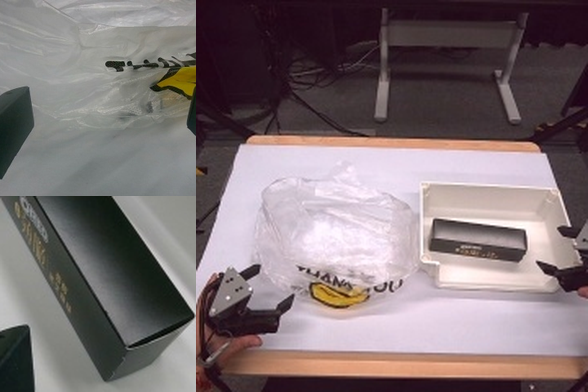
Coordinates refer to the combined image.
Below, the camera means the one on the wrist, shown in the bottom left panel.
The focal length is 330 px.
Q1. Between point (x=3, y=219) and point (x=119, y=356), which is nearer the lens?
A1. Point (x=119, y=356)

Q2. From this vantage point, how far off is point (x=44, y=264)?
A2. 0.228 meters

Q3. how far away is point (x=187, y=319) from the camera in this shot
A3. 0.180 meters

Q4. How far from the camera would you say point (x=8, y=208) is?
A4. 0.260 meters

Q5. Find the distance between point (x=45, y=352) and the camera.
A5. 0.211 meters

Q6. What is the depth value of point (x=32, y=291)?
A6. 0.232 meters

